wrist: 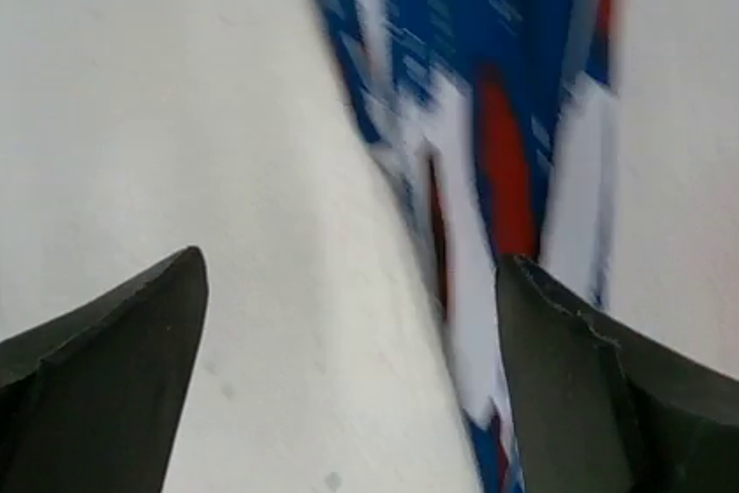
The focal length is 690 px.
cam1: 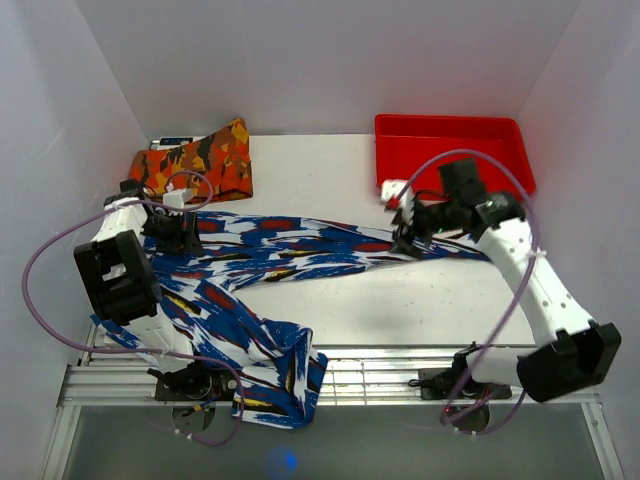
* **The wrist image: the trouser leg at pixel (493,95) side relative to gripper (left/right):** Right
